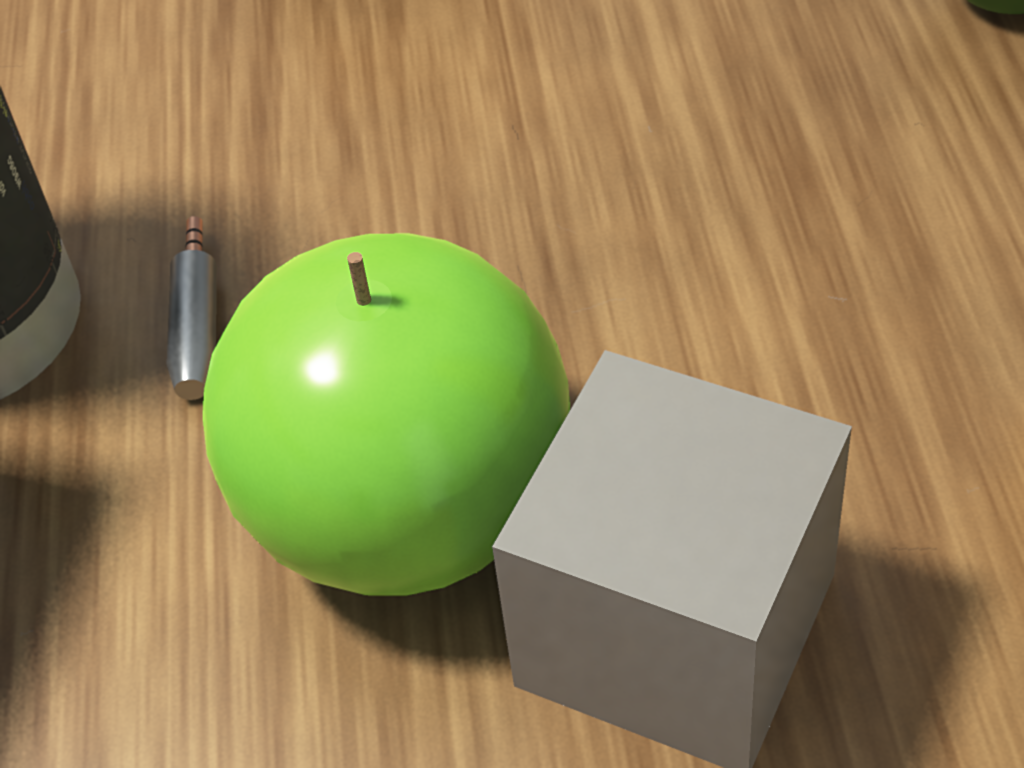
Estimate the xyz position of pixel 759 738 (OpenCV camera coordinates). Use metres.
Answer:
(0.041, 0.059, 0.286)

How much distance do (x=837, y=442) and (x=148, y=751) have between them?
13.0cm

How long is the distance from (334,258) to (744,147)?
0.129 m

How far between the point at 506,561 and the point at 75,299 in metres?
0.141

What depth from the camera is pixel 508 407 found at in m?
0.281

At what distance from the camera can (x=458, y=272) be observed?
0.952 feet

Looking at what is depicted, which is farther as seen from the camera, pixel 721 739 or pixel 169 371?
pixel 169 371

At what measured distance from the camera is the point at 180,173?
394 mm

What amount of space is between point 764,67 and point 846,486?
4.79 inches

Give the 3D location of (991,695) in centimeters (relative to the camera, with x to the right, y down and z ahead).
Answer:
(8.2, 5.3, 29.4)

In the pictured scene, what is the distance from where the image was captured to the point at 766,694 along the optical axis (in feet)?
0.915

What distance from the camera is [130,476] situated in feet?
1.112

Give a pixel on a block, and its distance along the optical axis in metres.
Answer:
(672,557), 0.265 metres

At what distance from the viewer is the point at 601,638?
0.275 m

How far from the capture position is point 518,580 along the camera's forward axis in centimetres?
27.3

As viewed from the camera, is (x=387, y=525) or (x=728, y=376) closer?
(x=387, y=525)

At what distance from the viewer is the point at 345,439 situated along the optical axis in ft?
0.899
